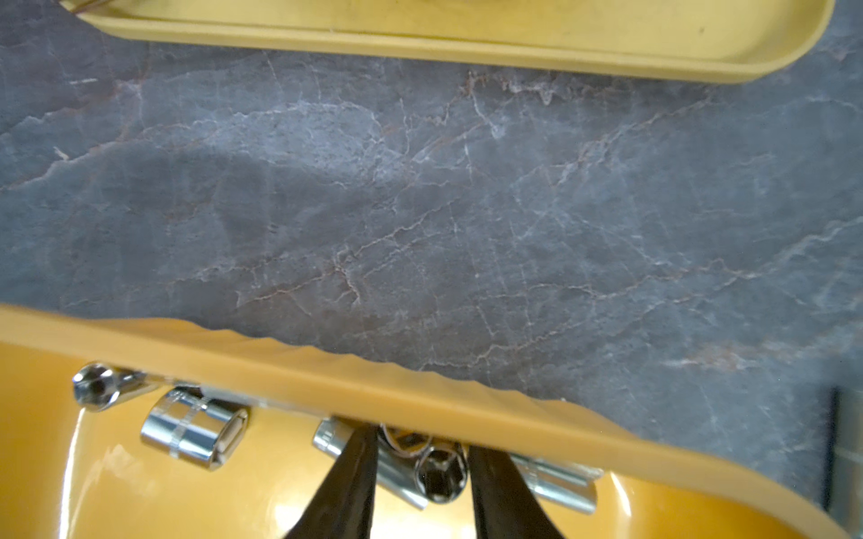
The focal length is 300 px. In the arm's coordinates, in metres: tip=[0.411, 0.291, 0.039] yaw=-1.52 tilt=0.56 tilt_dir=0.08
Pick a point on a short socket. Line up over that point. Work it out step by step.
Short socket: pixel (193, 426)
Spot straight below the gripper: (425, 411)
Offset right in the picture ≈ -0.077 m
Offset up in the picture ≈ 0.001 m
Picture right, in the arm's axes = (cos(yaw), sin(yaw)) = (cos(-1.52), sin(-1.52)) = (0.051, -0.999)
Picture up, in the arm's axes = (-sin(yaw), cos(yaw)) = (0.999, 0.051)
Move = offset right · picture right + offset up · picture up = -0.077 · (0.051, -0.999) + 0.001 · (0.999, 0.051) = (-0.003, 0.077) m
New position = tip + move = (0.411, 0.291) + (-0.003, 0.077) = (0.408, 0.368) m
Distance to move = √((-0.003)² + 0.077²) = 0.077 m
Lined up before moving (within 0.02 m)? 0.077 ≥ 0.02, so no
